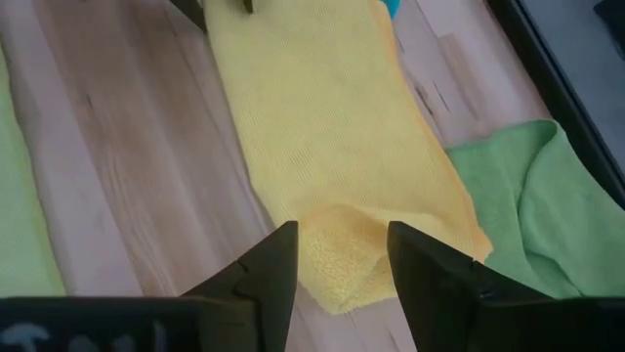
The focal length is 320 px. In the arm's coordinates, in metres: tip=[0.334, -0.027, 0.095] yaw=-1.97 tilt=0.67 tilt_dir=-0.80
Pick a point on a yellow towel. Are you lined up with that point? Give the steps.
Yellow towel: pixel (353, 170)
Spot straight below the gripper: (281, 245)
Gap right in the image ~ 0.050 m
Gap up in the image ~ 0.055 m
Image right, in the arm's axes = (cos(yaw), sin(yaw)) = (cos(-1.97), sin(-1.97)) = (-0.389, -0.921)
Image up, in the arm's axes = (-sin(yaw), cos(yaw)) = (0.921, -0.389)
Move = gap right * image right + gap up * image up = 0.050 * (-0.389, -0.921) + 0.055 * (0.921, -0.389) = (0.031, -0.067) m
Goal = tip + move = (0.334, -0.027) + (0.031, -0.067) = (0.365, -0.094) m
Distance to move = sqrt(0.031**2 + (-0.067)**2) = 0.074 m
Lined up (within 0.02 m)? 0.074 >= 0.02, so no
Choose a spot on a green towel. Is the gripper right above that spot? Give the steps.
Green towel: pixel (550, 216)
Spot straight below the gripper: (281, 245)
Gap right in the image ~ 0.241 m
Gap up in the image ~ 0.029 m
Image right, in the arm's axes = (cos(yaw), sin(yaw)) = (cos(-1.97), sin(-1.97)) = (-0.389, -0.921)
Image up, in the arm's axes = (-sin(yaw), cos(yaw)) = (0.921, -0.389)
Move = gap right * image right + gap up * image up = 0.241 * (-0.389, -0.921) + 0.029 * (0.921, -0.389) = (-0.067, -0.233) m
Goal = tip + move = (0.334, -0.027) + (-0.067, -0.233) = (0.267, -0.260) m
Distance to move = sqrt((-0.067)**2 + (-0.233)**2) = 0.242 m
Lined up (within 0.02 m)? 0.242 >= 0.02, so no
